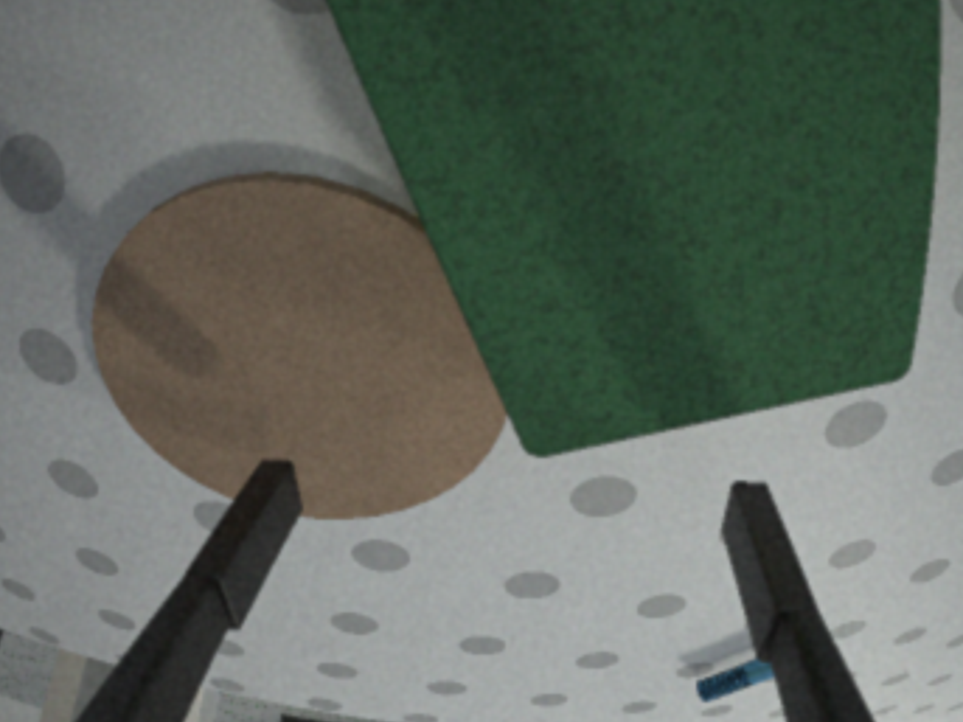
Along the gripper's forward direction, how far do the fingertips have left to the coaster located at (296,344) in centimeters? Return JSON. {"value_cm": 0.6}
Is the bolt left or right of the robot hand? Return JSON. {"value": "right"}
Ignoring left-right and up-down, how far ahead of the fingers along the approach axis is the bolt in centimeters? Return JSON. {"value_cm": 6.5}
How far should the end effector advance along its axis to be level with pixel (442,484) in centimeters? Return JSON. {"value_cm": 2.3}
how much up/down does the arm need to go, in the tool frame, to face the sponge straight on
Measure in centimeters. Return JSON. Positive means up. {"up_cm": 7.2}
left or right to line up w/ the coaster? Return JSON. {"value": "left"}
